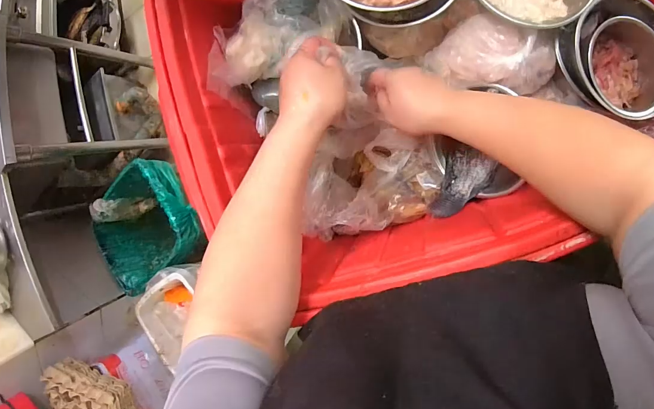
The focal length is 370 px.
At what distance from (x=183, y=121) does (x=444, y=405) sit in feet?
1.21

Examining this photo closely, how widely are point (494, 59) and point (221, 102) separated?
0.34 metres

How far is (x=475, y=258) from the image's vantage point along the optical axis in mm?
323

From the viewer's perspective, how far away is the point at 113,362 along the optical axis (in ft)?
2.83

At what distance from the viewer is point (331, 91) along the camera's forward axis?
368 millimetres

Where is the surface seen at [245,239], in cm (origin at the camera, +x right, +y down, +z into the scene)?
(-7.3, 3.1, 32.2)

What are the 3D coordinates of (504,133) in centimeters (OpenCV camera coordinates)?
(16.0, -6.5, 30.2)

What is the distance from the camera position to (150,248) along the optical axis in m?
1.19

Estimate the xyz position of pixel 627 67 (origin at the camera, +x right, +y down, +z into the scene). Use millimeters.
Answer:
(385, -181, 334)

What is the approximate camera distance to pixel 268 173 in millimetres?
336

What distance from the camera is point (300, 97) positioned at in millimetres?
356

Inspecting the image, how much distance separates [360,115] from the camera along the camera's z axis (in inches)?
17.70

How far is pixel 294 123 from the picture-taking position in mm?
347

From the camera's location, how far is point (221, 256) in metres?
0.32
